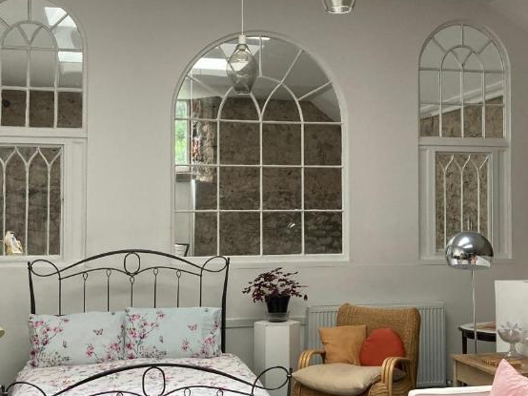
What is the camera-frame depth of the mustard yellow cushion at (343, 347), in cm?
570.7
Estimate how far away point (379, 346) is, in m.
5.641
